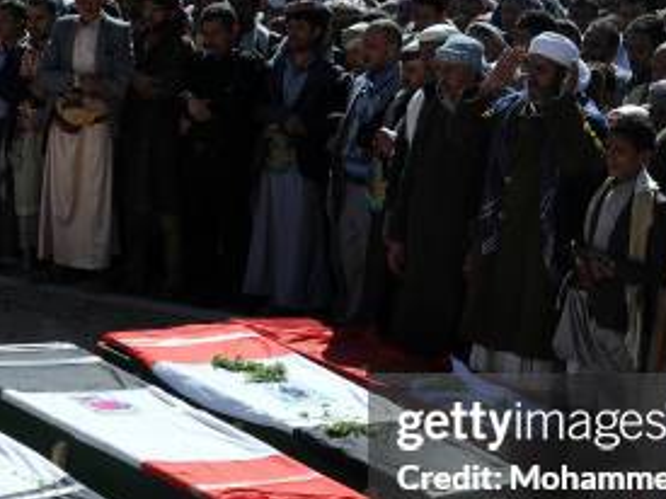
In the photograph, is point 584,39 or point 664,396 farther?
point 584,39

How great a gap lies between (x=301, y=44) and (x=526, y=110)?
6.70ft

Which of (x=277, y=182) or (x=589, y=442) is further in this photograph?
(x=277, y=182)

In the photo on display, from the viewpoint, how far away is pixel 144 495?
6.32 metres

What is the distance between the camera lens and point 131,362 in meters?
7.68

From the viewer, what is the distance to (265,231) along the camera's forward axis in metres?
9.94

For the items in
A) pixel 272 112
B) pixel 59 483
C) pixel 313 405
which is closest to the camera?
pixel 59 483

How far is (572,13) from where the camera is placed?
13432mm

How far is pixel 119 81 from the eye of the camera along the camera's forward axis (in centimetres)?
1001

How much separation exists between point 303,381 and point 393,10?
4.55m

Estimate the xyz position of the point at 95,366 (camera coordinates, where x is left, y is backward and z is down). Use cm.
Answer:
(99, -739, 49)

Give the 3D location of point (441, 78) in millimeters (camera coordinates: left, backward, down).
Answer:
(-494, -8179, -777)

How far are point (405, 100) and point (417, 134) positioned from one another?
482mm

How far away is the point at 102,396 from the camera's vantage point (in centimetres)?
703

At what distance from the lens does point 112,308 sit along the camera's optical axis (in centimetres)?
1033

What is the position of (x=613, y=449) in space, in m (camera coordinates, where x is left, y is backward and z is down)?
(-1.14, -7.34, 0.82)

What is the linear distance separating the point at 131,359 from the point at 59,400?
805 millimetres

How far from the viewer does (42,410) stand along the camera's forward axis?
6764 mm

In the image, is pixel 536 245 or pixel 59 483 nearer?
pixel 59 483

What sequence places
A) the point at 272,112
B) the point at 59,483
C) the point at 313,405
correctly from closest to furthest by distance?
the point at 59,483 → the point at 313,405 → the point at 272,112

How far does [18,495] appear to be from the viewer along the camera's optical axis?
235 inches

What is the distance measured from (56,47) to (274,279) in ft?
5.92

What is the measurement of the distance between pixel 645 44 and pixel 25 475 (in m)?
5.41
